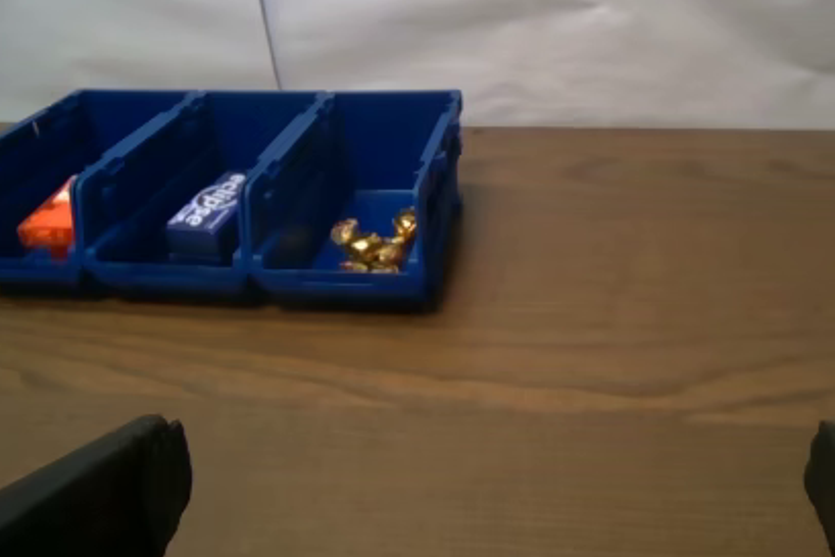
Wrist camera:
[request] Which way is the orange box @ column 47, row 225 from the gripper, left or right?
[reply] Going by the photo, left.
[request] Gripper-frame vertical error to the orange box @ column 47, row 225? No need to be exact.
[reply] Move 12 centimetres down.
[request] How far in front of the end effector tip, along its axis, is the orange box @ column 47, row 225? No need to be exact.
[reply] About 27 centimetres.
